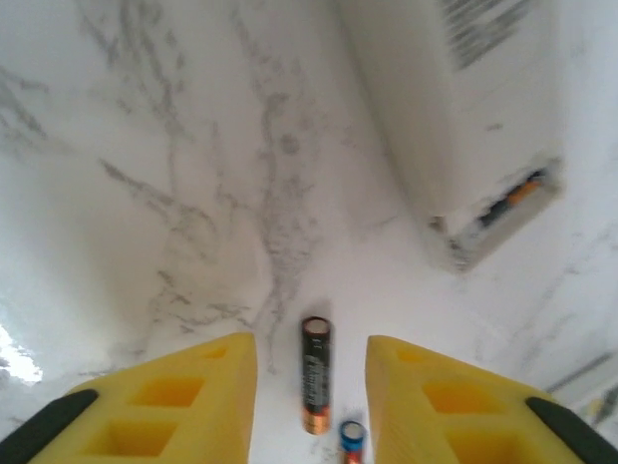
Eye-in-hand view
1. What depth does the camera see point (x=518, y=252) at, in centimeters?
16.1 cm
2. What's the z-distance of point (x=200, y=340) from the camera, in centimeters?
10.7 cm
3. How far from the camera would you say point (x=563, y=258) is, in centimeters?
18.0 cm
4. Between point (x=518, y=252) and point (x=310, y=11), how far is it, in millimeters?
129 mm
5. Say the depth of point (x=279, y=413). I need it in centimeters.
13.3 cm
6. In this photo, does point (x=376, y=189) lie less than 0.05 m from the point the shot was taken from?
nope
